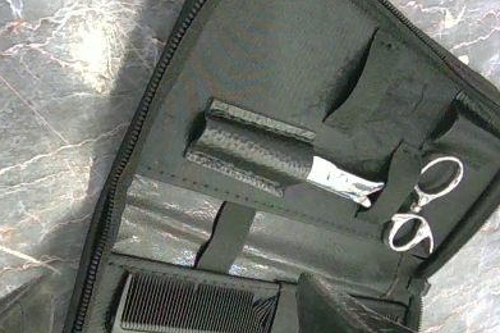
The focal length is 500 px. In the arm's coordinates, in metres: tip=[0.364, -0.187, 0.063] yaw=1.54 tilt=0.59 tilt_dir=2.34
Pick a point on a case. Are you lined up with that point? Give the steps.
Case: pixel (298, 108)
Where the gripper would land: (125, 227)
Error right in the image: about 0.074 m
Error up in the image: about 0.035 m
Image right, in the arm's axes = (cos(yaw), sin(yaw)) = (cos(1.54), sin(1.54)) = (0.031, 1.000)
Image up, in the arm's axes = (-sin(yaw), cos(yaw)) = (-1.000, 0.031)
Move = error right * image right + error up * image up = 0.074 * (0.031, 1.000) + 0.035 * (-1.000, 0.031) = (-0.033, 0.075) m
New position = tip + move = (0.364, -0.187) + (-0.033, 0.075) = (0.331, -0.112) m
Distance to move = sqrt((-0.033)^2 + 0.075^2) = 0.082 m
Lined up (within 0.02 m)? 0.082 >= 0.02, so no
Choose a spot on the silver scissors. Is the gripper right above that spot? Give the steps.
Silver scissors: pixel (407, 223)
Where the gripper would land: (125, 227)
Error right in the image: about 0.154 m
Error up in the image: about -0.034 m
Image right, in the arm's axes = (cos(yaw), sin(yaw)) = (cos(1.54), sin(1.54)) = (0.031, 1.000)
Image up, in the arm's axes = (-sin(yaw), cos(yaw)) = (-1.000, 0.031)
Move = error right * image right + error up * image up = 0.154 * (0.031, 1.000) + (-0.034) * (-1.000, 0.031) = (0.039, 0.153) m
New position = tip + move = (0.364, -0.187) + (0.039, 0.153) = (0.403, -0.034) m
Distance to move = sqrt(0.039^2 + 0.153^2) = 0.158 m
Lined up (within 0.02 m)? 0.158 >= 0.02, so no
